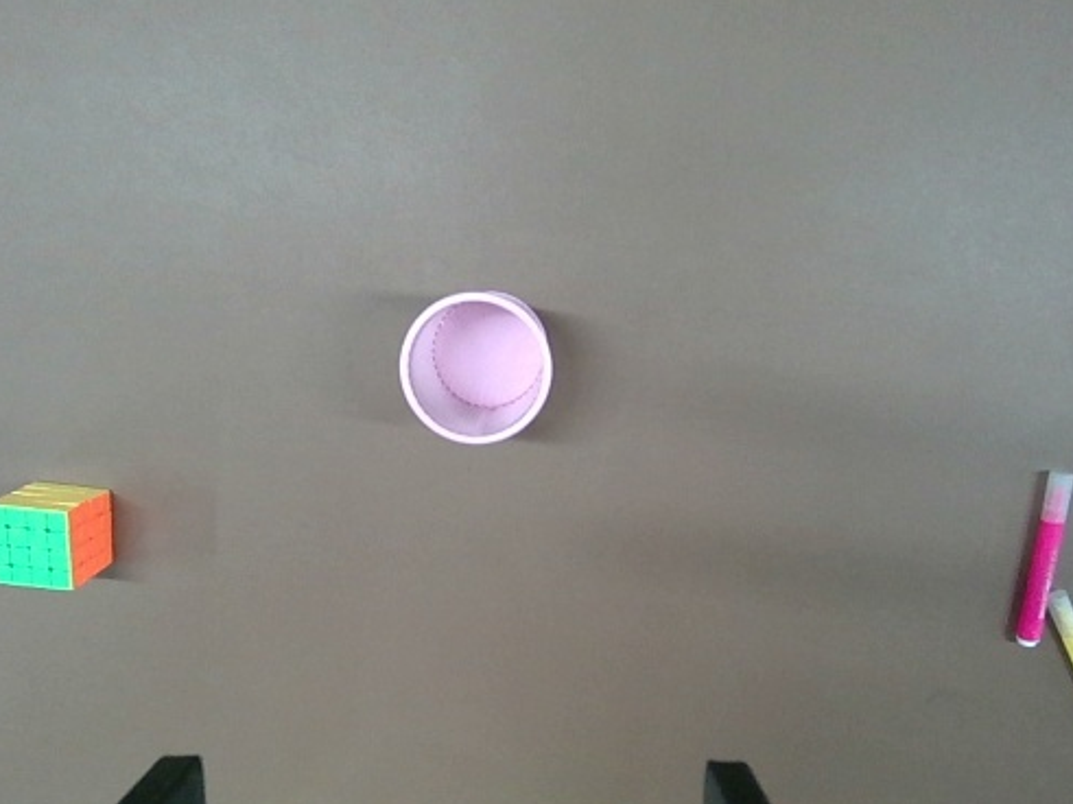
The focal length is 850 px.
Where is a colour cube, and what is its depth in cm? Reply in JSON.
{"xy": [49, 529], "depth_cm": 59.2}
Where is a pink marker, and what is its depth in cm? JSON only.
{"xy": [1058, 483], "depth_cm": 59.4}
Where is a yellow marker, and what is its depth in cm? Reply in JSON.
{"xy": [1063, 615], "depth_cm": 61.8}
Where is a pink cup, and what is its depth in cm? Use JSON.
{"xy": [475, 355], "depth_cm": 59.1}
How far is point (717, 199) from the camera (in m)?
0.56
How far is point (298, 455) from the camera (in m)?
0.62
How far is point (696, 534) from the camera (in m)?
0.62
